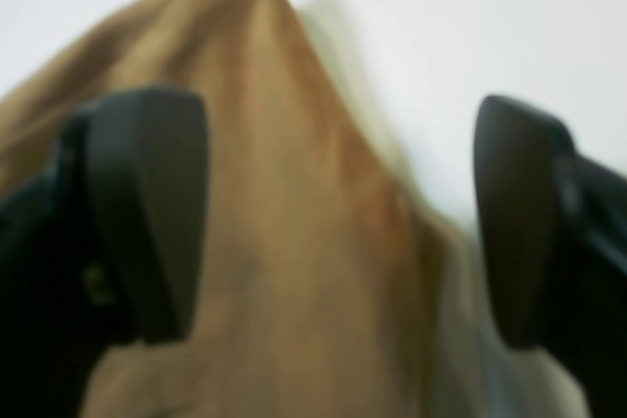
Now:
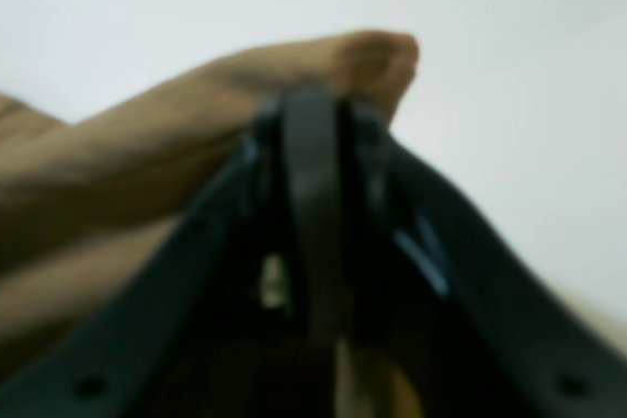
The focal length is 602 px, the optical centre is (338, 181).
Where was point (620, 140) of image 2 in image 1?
[528, 64]
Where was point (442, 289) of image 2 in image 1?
on the gripper
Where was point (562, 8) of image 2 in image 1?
out of view
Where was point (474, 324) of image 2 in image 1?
on the gripper
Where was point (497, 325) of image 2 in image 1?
on the gripper
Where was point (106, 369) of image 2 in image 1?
on the gripper
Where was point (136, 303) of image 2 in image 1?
on the gripper
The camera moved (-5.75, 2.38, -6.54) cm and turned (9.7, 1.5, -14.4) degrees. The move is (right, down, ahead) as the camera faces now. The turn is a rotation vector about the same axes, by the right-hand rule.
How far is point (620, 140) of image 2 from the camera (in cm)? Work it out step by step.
In image 1: (528, 64)
Lens distortion: small
Without the rotation = (528, 64) rotated by (-9.7, -1.5, 14.4) degrees = (519, 214)
Shift in x = 519 - 620 = -101 px
Pixels from centre = 519 - 338 = 181 px
Depth = (focal length * move right - pixels from centre * move ahead) / shift = (602 * (-5.75) - 181 * (-6.54)) / (-101) = (-3461.5 - (-1183.74)) / (-101) = -2277.76 / (-101) = 22.6 cm
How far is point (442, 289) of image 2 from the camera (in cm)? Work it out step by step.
In image 1: it moves with the camera, so can't triangulate
Estimated depth ~ 7.5 cm
